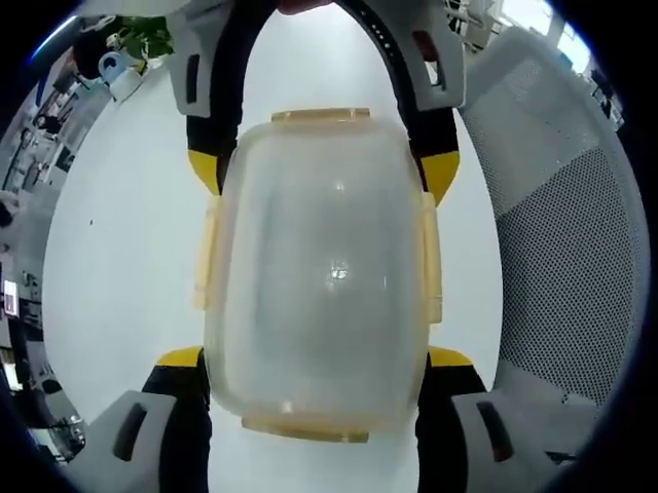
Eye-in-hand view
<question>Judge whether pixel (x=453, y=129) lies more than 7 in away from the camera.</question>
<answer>No</answer>
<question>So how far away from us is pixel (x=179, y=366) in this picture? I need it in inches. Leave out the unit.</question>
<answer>2.7</answer>
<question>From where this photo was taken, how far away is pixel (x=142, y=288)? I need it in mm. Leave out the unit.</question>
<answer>180</answer>
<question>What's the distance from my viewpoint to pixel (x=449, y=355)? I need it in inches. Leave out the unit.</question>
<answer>3.3</answer>
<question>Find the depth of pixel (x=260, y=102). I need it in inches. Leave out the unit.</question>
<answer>8.7</answer>
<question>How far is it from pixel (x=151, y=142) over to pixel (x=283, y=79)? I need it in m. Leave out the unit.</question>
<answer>0.233</answer>
